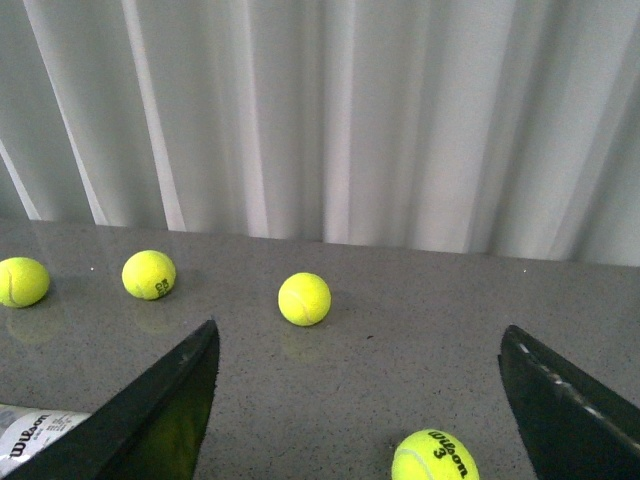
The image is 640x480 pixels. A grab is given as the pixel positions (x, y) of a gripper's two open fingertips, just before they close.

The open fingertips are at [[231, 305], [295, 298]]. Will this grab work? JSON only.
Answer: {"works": false, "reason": "finger_hits_object"}

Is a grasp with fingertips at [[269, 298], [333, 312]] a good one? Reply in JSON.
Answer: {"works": true}

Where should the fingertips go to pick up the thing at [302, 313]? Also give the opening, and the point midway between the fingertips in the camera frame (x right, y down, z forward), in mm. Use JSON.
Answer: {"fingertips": [[276, 290], [333, 312]], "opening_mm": 89, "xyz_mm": [-21, 74, 523]}

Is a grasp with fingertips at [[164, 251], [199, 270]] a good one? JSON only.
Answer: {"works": false, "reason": "misses"}

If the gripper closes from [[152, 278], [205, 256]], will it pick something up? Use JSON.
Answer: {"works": false, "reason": "finger_hits_object"}

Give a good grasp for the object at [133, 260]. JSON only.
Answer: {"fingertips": [[120, 288], [177, 263]]}

